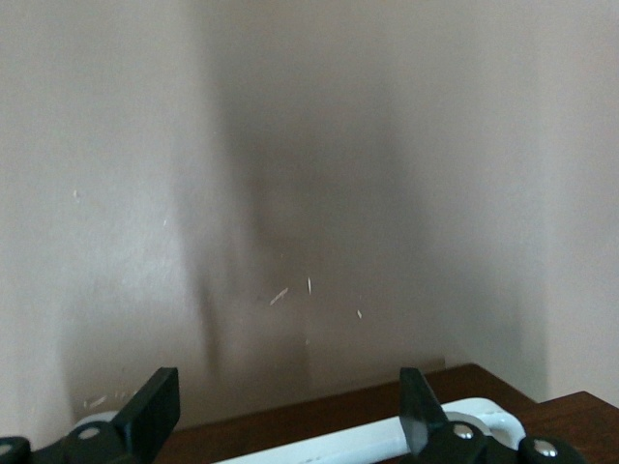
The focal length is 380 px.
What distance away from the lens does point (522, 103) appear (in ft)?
1.028

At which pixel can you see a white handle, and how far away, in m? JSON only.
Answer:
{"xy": [367, 443], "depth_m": 0.188}

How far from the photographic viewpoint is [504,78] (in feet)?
1.008

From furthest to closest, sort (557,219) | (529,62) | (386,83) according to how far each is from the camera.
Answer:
(557,219)
(529,62)
(386,83)

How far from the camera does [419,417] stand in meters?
0.115

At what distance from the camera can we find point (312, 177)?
277 mm

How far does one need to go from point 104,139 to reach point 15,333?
0.452 feet

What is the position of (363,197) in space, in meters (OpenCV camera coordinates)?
(0.039, -0.029, 0.287)

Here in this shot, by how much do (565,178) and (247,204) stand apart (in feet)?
0.919

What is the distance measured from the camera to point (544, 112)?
0.319m

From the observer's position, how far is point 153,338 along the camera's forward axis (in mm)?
260

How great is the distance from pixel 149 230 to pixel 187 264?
1.33 inches

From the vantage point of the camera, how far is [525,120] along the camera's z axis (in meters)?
0.316

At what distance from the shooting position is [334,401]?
0.280 m

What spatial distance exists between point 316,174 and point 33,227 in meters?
0.190

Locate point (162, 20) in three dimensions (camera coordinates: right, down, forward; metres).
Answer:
(-0.098, -0.141, 0.243)

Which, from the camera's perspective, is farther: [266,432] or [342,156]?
[342,156]
